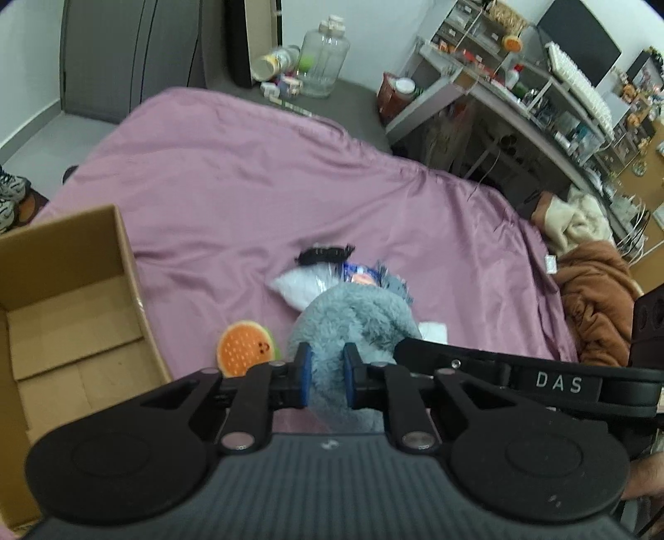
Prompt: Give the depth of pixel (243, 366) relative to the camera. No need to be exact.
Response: 9 inches

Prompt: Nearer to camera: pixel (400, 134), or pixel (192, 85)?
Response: pixel (400, 134)

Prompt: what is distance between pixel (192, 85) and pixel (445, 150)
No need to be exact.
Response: 37 inches

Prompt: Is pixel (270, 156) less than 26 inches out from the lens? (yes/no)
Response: yes

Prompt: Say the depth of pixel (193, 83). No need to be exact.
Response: 36 inches

